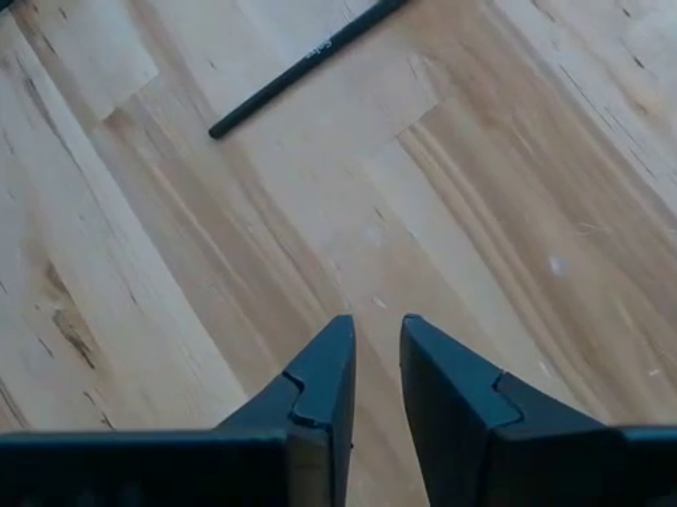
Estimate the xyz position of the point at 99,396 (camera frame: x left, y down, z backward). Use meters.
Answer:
(0.099, 0.059, -0.188)

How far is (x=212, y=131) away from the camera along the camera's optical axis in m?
0.188

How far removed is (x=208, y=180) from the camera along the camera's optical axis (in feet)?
0.617

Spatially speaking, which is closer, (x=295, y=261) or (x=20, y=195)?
(x=295, y=261)

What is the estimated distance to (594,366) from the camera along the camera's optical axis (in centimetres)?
15.4

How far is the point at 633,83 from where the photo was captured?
160 mm

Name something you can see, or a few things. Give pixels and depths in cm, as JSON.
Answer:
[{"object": "dark brush", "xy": [309, 64], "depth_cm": 18.4}]

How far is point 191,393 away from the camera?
0.181 meters

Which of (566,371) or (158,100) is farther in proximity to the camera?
(158,100)

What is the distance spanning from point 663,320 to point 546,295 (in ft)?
0.123

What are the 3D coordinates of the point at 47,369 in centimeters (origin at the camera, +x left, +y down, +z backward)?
(12.5, 5.0, -19.4)

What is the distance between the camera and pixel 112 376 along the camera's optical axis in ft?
0.617

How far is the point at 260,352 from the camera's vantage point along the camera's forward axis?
0.177m

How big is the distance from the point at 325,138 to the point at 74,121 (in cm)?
11.6

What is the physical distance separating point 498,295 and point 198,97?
144 mm

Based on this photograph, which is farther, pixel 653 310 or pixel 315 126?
pixel 315 126

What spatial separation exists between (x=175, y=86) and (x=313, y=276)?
102mm

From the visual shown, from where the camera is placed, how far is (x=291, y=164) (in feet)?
0.596
